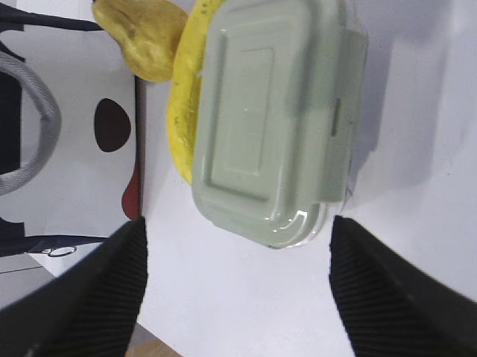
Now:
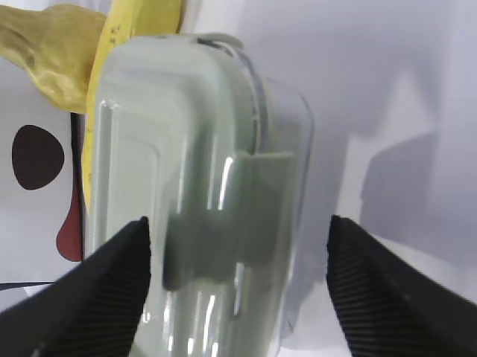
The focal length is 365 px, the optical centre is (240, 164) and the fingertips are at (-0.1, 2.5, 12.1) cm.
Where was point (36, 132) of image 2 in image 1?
[111, 105]
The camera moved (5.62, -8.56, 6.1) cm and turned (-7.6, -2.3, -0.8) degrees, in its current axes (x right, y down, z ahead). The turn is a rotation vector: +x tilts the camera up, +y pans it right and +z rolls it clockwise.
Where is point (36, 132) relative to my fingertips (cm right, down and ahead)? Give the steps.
In image 1: (111, 105)
Lens distortion: small
Without the rotation = (111, 105) rotated by (7.6, 2.3, 0.8) degrees = (125, 53)
Disparity in x = 125 − 36 = 89 px
Pixels from centre = 125 − 240 = -115 px
Depth = (focal length × move right − pixels from centre × move ahead) ÷ disparity = (365 × 5.62 − (-115) × 6.1) ÷ 89 = (2051.3 − (-701.5)) ÷ 89 = 2752.8 ÷ 89 = 30.9 cm
Right of the camera ≈ -17.0 cm
Down from the camera ≈ -2.8 cm
Offset = (right, down, depth) − fingertips = (-17.0, -2.8, 30.9) − (-0.1, 2.5, 12.1) = (-16.9, -5.3, 18.8) cm
Is that point where the fingertips would close? no
